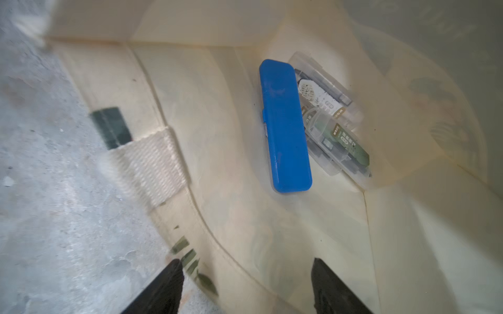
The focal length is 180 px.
The solid blue case at pixel (284, 125) sits 15.6 cm from the gripper's fingertips.
